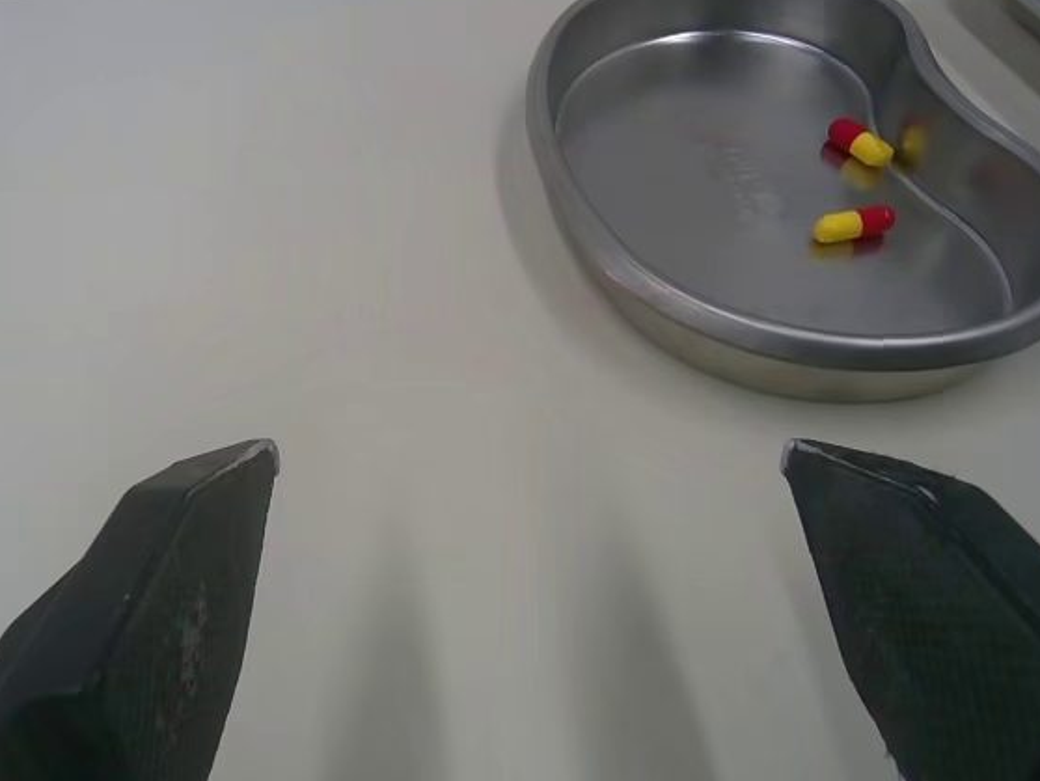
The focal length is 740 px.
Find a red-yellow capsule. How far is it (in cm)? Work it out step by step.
Position in the image: (869, 220)
Endpoints: (815, 232), (896, 216)
Apparent size = √((896 − 815)² + (232 − 216)²) = 83 px
True size ≈ 2.1 cm
Depth = focal length × true size / apparent size = 740 × 2.1 / 83 = 18.7 cm
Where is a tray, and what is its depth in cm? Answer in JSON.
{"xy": [686, 90], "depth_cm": 23.6}
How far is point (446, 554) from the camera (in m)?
0.147
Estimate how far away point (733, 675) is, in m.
0.130
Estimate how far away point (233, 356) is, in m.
0.181
